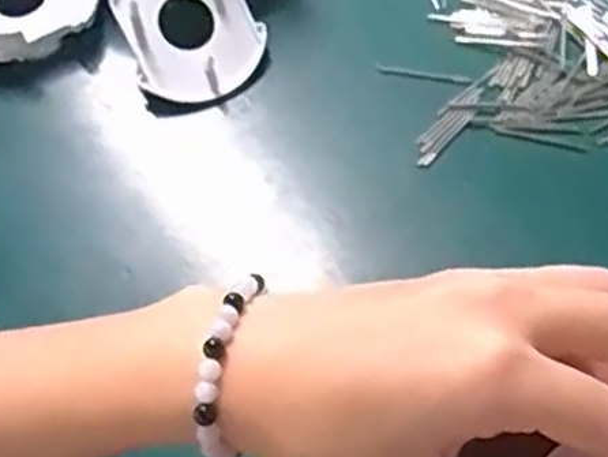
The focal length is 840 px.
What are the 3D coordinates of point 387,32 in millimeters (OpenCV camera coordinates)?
(41, -94, 417)

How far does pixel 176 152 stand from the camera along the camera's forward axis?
39.1 cm

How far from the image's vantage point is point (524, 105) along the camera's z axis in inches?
15.40

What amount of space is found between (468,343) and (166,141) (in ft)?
0.774

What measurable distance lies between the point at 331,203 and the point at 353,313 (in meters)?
0.161

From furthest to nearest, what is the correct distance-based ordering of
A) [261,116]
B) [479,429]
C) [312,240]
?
[261,116], [312,240], [479,429]

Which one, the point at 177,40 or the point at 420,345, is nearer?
the point at 420,345

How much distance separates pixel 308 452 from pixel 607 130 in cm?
24.8

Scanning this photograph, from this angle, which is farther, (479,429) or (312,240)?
(312,240)

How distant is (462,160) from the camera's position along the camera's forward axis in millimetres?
379

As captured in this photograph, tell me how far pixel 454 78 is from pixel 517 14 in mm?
50

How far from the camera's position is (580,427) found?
194 millimetres

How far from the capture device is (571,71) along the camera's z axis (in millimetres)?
397

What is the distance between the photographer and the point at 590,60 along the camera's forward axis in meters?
0.398

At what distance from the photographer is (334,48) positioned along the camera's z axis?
41.7 centimetres

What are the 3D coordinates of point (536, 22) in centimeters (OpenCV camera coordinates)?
(11.2, -9.8, 41.4)

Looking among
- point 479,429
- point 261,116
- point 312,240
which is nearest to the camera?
point 479,429

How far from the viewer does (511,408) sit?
0.625 ft

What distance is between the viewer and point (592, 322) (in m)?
0.203

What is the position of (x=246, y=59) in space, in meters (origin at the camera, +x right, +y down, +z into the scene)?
(-0.027, -0.078, 0.404)

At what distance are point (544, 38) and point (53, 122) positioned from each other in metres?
0.235

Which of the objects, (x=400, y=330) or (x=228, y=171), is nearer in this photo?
(x=400, y=330)

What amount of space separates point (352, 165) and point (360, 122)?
2.4 centimetres
